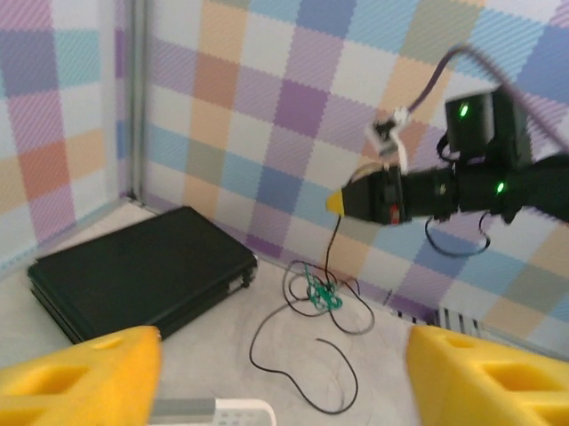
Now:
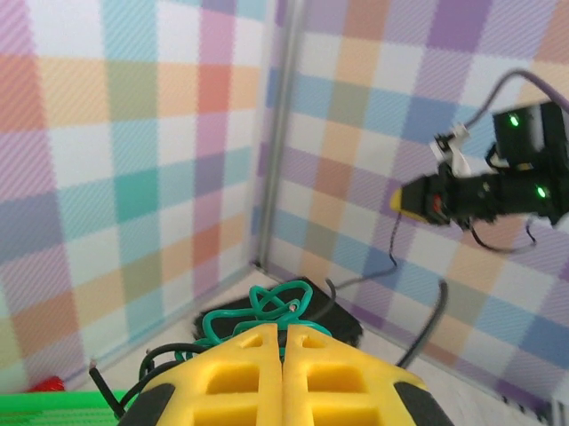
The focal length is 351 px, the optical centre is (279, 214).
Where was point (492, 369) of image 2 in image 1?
[388, 286]
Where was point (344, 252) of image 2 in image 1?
[234, 174]
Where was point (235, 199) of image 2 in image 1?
[83, 107]
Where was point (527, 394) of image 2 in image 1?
[418, 304]
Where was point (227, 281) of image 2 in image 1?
[87, 219]
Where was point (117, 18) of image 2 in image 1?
out of view
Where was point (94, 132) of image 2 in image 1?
out of view
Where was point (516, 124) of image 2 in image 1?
moved
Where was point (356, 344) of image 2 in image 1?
[250, 278]
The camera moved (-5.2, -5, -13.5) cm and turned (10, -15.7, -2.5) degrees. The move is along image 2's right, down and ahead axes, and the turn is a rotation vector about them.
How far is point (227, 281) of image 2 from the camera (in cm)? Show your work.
Same point in image 1: (87, 219)
Lens distortion: small
With the camera's turn undone = (87, 219) rotated by (-10, 15.7, 2.5) degrees = (195, 272)
Shift in x = 195 − 227 = -32 px
Pixels from centre = 195 − 279 = -84 px
Depth = (focal length × move right − pixels from centre × move ahead) ÷ shift = (351 × (-5.2) − (-84) × (-13.5)) ÷ (-32) = (-1825.2 − 1134) ÷ (-32) = -2959.2 ÷ (-32) = 92.5 cm
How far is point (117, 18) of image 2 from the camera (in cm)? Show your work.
Same point in image 1: out of view, so can't triangulate
Depth ≈ 47.7 cm
